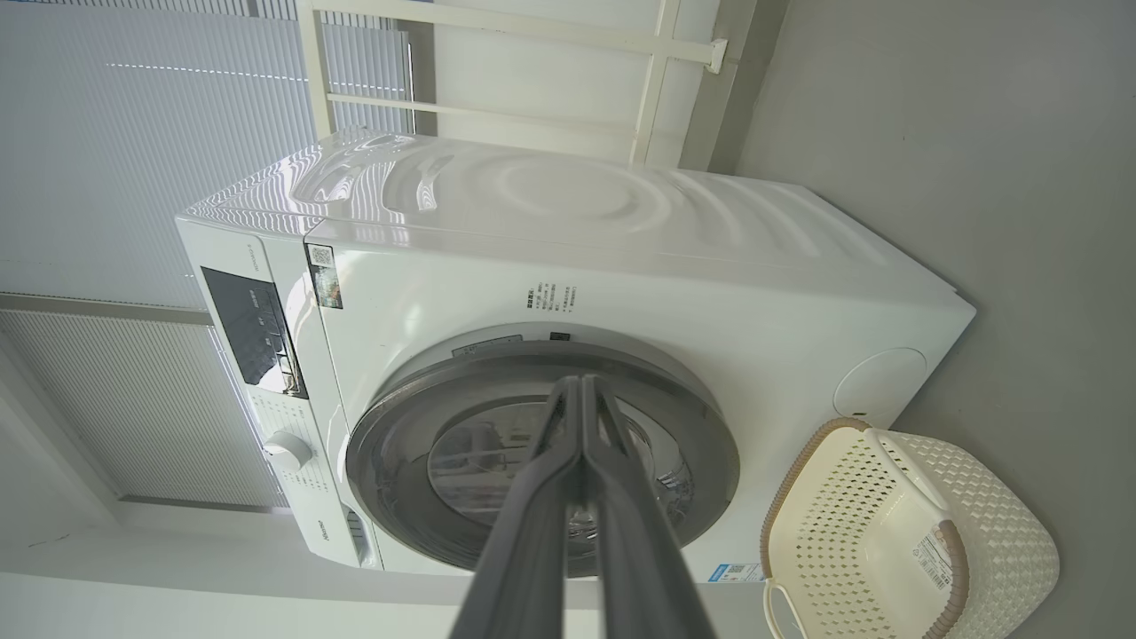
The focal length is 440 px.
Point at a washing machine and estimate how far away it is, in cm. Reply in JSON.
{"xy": [431, 273], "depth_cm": 40.9}
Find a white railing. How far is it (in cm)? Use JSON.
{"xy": [657, 43], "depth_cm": 108.9}
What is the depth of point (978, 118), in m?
0.48
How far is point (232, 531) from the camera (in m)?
2.15
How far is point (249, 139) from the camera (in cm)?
132.5
